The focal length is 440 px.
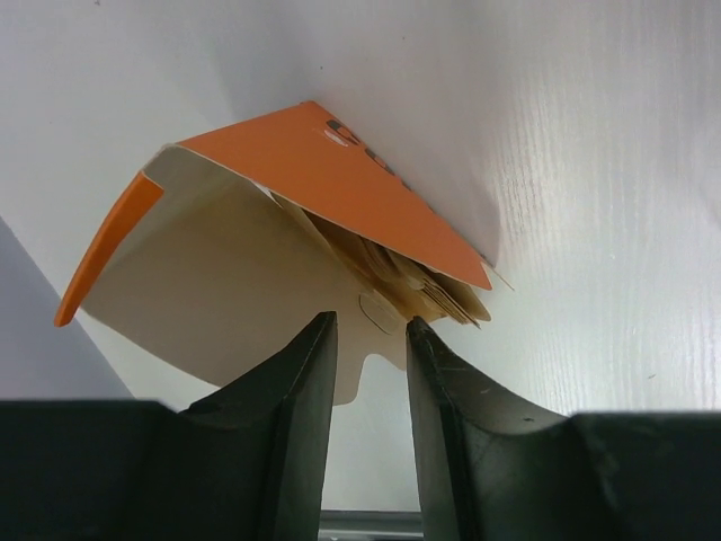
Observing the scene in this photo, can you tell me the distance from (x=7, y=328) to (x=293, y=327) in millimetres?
311

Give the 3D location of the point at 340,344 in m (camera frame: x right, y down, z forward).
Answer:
(-0.011, 0.031, 0.188)

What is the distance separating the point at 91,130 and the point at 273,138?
6.53 inches

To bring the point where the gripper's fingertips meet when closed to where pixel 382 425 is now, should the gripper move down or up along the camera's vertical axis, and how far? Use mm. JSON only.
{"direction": "down", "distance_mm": 89}

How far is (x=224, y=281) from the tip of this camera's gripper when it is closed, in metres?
0.055

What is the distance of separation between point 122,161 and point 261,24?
0.115 metres

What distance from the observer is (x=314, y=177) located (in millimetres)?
130

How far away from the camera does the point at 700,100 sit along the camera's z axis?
171mm

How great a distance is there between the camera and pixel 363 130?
0.206 m

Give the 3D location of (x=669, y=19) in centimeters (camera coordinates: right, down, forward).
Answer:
(11.2, -9.3, 16.1)

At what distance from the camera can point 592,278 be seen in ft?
0.719

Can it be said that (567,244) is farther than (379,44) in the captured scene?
Yes

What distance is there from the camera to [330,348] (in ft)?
0.415

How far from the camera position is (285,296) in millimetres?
182

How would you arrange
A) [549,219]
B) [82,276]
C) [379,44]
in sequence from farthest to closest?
[549,219], [379,44], [82,276]

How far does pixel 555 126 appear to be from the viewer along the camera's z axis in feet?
0.615

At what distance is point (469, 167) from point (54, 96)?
8.69 inches

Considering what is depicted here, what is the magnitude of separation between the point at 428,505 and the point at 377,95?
0.549 feet

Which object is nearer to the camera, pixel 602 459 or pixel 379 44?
pixel 602 459

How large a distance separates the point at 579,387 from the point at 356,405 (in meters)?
0.142

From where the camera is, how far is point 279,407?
0.074 meters

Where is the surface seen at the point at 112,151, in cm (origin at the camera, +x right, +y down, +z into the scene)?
(-14.1, -6.6, 24.2)

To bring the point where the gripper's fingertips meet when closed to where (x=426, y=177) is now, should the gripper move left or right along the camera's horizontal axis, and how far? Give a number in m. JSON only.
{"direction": "right", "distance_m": 0.028}

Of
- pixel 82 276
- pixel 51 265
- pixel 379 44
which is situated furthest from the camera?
pixel 51 265

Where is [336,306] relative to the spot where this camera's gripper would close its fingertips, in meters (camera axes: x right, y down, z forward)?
(-0.015, -0.003, 0.056)

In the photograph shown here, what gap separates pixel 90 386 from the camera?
366 millimetres
